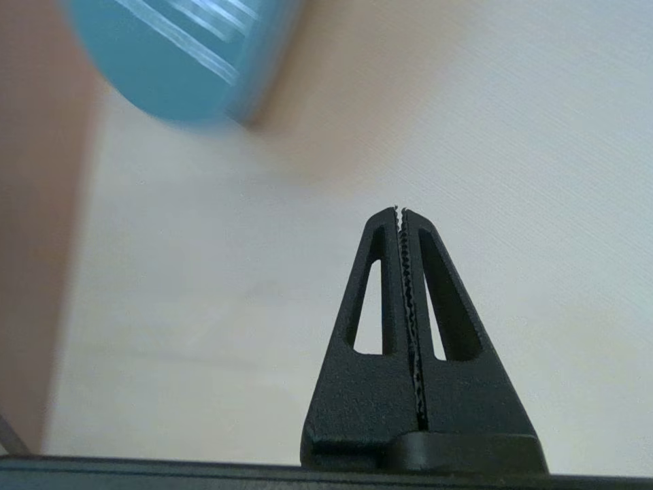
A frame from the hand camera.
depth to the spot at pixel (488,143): 6 inches
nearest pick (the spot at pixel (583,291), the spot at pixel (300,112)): The spot at pixel (583,291)
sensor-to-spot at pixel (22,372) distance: 26 inches
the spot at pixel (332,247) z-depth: 8 inches
